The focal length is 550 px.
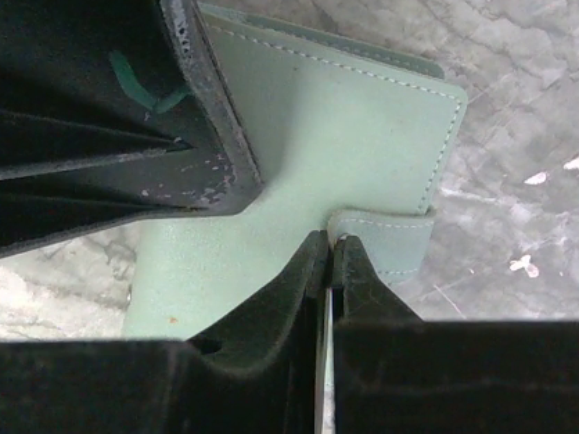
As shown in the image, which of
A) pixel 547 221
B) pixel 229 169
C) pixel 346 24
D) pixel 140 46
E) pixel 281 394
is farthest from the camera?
pixel 547 221

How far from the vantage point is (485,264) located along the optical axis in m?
0.185

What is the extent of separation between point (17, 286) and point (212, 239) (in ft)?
0.211

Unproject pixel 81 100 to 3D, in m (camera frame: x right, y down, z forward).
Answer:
(-0.032, -0.018, 0.087)

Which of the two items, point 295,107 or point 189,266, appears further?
point 189,266

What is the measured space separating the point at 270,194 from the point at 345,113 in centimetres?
3.1

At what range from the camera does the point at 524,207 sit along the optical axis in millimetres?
176

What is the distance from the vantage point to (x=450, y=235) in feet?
0.587

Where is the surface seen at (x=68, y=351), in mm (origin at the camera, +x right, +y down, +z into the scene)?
(-14, 8, 36)

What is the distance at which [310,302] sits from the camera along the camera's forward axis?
0.321 ft

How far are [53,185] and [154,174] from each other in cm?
1.8

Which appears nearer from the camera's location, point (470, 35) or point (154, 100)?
point (154, 100)

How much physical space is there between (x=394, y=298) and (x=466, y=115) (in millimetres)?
88

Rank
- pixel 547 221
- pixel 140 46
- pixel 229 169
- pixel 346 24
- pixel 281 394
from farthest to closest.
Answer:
1. pixel 547 221
2. pixel 346 24
3. pixel 229 169
4. pixel 140 46
5. pixel 281 394

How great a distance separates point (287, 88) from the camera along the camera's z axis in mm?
138

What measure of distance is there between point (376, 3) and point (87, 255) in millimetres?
114

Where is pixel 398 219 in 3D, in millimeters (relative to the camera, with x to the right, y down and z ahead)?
(32, 1, 156)

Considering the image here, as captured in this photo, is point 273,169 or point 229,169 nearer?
point 229,169

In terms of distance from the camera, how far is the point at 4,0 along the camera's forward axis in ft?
0.213

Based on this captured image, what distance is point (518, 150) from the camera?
167mm

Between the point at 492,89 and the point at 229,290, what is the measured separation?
0.328ft

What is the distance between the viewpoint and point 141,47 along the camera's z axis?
81 millimetres

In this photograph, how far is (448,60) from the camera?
6.04 inches
